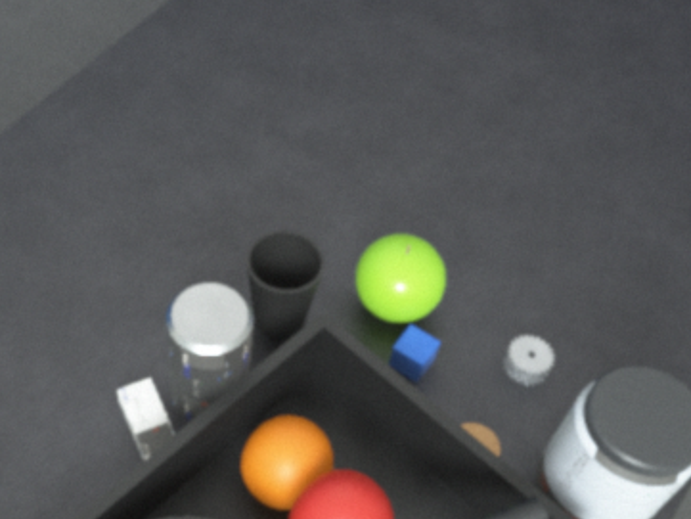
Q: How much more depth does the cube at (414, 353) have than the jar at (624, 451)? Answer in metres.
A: approximately 0.142 m
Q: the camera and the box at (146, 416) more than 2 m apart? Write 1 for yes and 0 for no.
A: 0
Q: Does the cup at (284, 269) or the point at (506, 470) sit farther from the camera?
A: the cup at (284, 269)
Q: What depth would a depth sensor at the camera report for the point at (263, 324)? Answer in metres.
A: approximately 0.852 m
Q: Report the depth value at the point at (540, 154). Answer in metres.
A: approximately 1.039 m
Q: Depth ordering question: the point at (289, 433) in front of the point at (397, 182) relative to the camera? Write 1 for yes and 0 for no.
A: 1
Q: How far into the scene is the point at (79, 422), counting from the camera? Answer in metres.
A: approximately 0.794 m
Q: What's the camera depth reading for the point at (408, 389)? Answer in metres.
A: approximately 0.766 m
